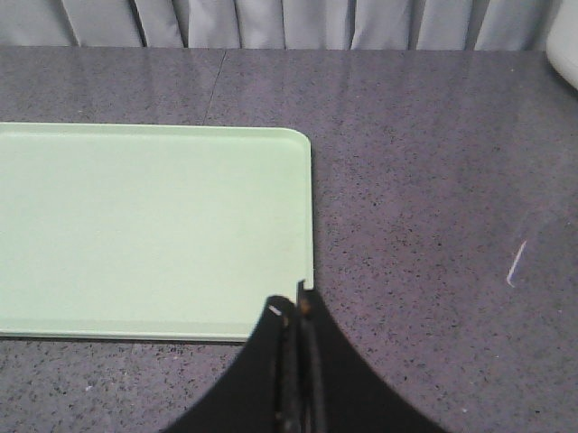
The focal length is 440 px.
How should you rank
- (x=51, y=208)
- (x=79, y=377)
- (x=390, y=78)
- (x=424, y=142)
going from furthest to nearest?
(x=390, y=78), (x=424, y=142), (x=51, y=208), (x=79, y=377)

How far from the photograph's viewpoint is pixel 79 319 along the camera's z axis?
32.3 cm

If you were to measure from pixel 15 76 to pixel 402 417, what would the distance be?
2.304ft

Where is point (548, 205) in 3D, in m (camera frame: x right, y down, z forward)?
(0.243, -0.001, 0.415)

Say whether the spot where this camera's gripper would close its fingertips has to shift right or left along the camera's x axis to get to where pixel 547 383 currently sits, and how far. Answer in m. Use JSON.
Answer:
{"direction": "right", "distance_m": 0.165}

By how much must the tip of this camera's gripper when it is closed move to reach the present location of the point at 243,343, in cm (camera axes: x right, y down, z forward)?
(-3.3, 6.4, 19.4)

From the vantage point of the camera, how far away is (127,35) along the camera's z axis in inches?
27.14

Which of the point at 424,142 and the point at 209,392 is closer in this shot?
the point at 209,392

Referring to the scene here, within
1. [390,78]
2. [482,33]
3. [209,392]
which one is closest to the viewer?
[209,392]

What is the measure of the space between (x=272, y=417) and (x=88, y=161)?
17.87 inches

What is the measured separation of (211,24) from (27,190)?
0.383 m

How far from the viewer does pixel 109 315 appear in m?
0.326

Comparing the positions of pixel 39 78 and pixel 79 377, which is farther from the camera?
pixel 39 78

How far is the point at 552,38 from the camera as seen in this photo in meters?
0.585

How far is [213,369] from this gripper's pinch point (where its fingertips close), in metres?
0.203

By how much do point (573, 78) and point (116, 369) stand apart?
588 mm

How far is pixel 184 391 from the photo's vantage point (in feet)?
0.939

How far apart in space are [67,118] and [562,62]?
2.003 ft

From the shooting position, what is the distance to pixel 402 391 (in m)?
0.285

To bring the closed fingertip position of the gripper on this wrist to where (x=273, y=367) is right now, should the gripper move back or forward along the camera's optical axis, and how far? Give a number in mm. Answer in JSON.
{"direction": "back", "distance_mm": 38}

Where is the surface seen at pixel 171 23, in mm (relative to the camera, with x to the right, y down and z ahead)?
(-174, -276, 678)

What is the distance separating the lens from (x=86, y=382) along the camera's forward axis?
11.44 inches

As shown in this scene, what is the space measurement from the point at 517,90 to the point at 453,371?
42.6 cm

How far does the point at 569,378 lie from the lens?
0.954 feet

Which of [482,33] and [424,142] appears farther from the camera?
[482,33]

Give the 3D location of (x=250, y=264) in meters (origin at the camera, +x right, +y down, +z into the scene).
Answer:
(-0.029, 0.048, 0.360)

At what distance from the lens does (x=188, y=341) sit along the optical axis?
0.312 metres
